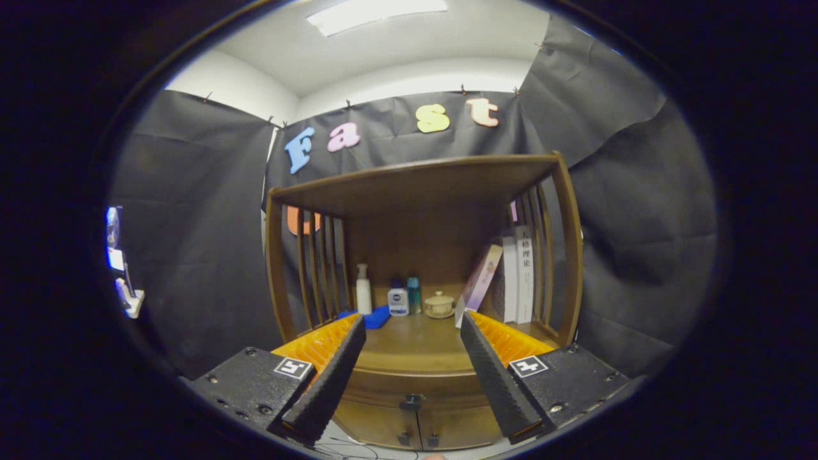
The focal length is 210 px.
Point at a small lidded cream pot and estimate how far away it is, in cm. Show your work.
Location: (439, 304)
Opposite edges: (422, 305), (454, 305)
Size in the image = 454 - 422 = 32 px
Physical size: about 8.6 cm
Distance from the camera = focal length * physical size / size in the image = 210 * 8.6 / 32 = 56.4 cm
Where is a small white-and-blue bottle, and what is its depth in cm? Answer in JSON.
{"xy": [398, 299], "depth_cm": 57.2}
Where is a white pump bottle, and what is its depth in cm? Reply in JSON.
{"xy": [363, 291], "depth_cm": 57.9}
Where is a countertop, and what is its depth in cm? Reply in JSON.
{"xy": [415, 348], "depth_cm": 36.1}
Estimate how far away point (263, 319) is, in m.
0.826
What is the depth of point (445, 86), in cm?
136.9
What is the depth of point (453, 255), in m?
0.596
